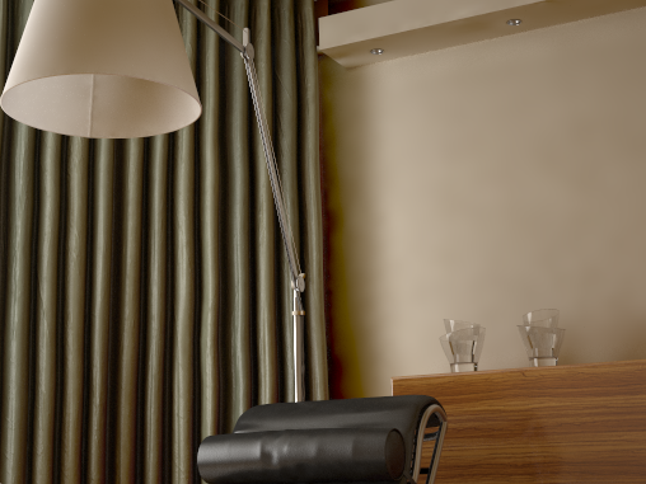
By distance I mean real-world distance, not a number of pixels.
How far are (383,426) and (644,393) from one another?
0.83m

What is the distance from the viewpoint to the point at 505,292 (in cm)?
396

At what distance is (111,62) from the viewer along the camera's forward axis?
2359mm

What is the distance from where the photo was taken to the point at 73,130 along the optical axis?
2.75 meters

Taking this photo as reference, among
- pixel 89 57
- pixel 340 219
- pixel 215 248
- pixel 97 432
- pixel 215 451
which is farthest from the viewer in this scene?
pixel 340 219

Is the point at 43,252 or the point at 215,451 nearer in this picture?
the point at 215,451

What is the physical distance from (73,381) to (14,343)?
23 centimetres

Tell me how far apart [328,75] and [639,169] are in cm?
131

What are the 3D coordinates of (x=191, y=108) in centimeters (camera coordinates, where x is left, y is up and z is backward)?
(31, 32, -266)

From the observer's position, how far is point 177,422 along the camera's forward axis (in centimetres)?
388

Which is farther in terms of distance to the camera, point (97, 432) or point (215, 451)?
point (97, 432)

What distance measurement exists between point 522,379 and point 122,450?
1.36 m

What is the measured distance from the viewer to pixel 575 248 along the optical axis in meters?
3.87

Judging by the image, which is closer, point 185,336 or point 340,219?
point 185,336

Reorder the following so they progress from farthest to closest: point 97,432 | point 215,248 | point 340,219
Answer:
point 340,219
point 215,248
point 97,432

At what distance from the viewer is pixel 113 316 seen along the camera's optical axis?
392 centimetres

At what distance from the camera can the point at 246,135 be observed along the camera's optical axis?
412 centimetres

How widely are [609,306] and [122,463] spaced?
5.64 ft

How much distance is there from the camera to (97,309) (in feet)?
12.6

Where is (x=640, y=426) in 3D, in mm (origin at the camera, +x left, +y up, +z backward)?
(-912, -529, -3241)

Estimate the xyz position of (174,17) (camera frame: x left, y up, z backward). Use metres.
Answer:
(0.34, 0.52, -2.57)

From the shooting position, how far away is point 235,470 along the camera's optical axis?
9.73 ft

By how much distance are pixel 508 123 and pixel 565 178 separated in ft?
1.01
